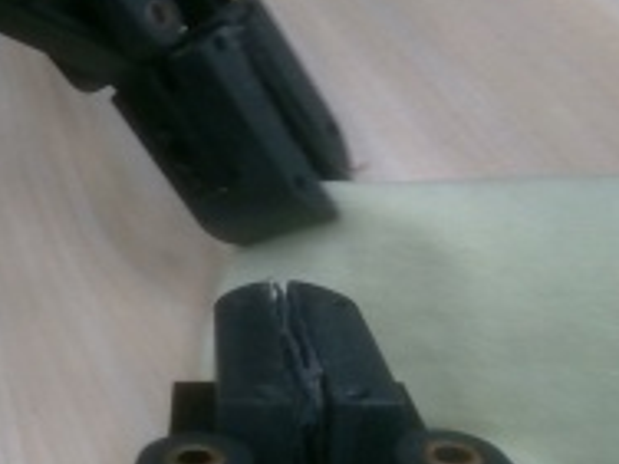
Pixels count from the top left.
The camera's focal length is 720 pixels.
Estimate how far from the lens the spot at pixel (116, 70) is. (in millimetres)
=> It's roughly 113 mm from the lens.
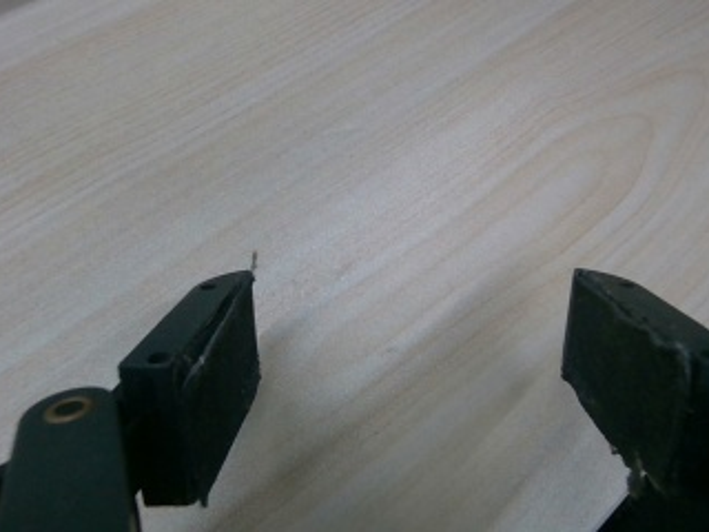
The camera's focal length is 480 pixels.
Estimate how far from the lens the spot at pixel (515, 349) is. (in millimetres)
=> It's roughly 113 mm from the lens.
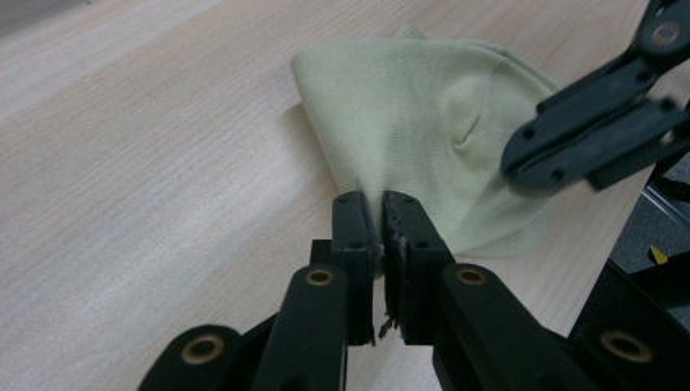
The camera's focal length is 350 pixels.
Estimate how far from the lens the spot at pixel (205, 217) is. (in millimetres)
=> It's roughly 116 mm from the lens.
